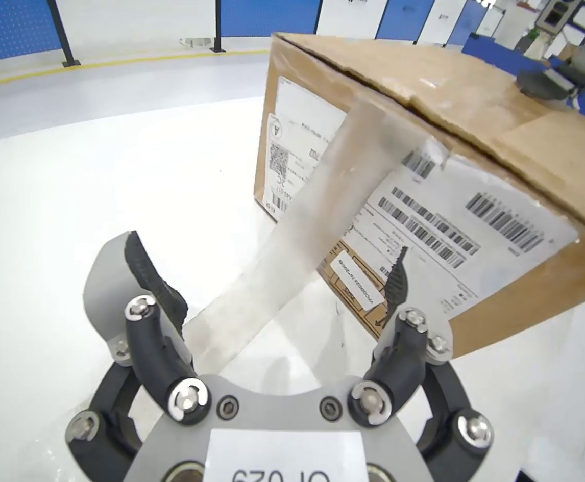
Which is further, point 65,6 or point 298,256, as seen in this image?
point 65,6

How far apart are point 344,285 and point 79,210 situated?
272 mm

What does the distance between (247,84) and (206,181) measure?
2.245 metres

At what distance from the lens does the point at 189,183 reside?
0.938 feet

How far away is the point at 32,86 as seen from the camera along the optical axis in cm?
147.0

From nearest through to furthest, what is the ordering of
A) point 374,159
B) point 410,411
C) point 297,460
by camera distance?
point 297,460, point 374,159, point 410,411

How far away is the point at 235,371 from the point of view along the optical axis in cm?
17.3

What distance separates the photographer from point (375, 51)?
197 mm

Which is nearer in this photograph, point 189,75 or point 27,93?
point 27,93

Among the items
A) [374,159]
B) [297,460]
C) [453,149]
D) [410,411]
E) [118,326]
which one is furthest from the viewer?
[410,411]

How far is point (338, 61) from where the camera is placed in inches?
5.72

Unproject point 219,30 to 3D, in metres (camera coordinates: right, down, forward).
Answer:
(-0.746, -2.175, 2.370)

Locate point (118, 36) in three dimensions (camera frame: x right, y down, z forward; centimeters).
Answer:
(-150.1, -177.8, 188.5)

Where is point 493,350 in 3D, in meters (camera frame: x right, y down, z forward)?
(0.187, 0.101, 0.226)

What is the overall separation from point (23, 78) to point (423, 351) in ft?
9.148

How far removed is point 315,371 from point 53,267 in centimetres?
23.3

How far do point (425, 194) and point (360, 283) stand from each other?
9.1 centimetres

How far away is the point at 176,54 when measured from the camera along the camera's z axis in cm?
222.1

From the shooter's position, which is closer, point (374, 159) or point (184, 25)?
point (374, 159)

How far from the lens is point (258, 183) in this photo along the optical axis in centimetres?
26.8

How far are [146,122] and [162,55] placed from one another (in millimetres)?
2609

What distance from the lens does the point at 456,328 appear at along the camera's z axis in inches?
5.99

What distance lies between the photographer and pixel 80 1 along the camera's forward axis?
1.559 m
